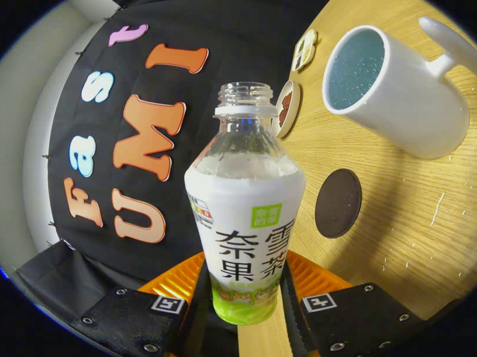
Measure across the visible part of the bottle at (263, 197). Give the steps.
True span ≈ 5.1 cm
Opposite edges: (195, 215), (304, 188)
Span in the image = √((304 − 195)² + (215 − 188)²) = 112 px
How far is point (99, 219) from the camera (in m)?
0.752
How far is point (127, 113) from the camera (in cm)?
66.8
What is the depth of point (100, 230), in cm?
76.0
